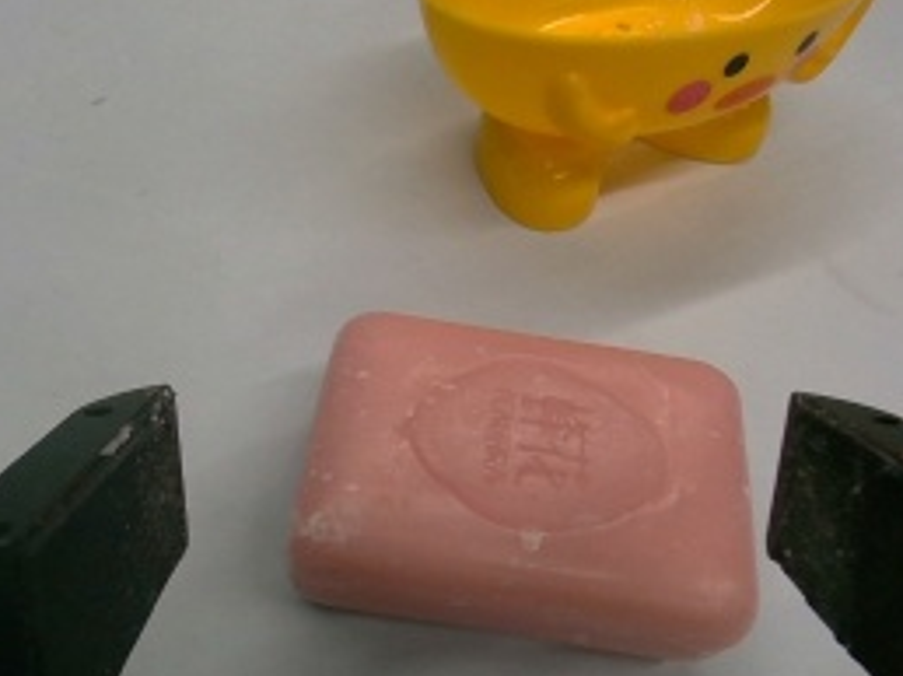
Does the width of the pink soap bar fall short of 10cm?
yes

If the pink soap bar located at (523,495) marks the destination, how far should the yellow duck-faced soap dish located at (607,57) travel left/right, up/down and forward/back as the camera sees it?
2.1cm to the left; 8.2cm down; 2.6cm back

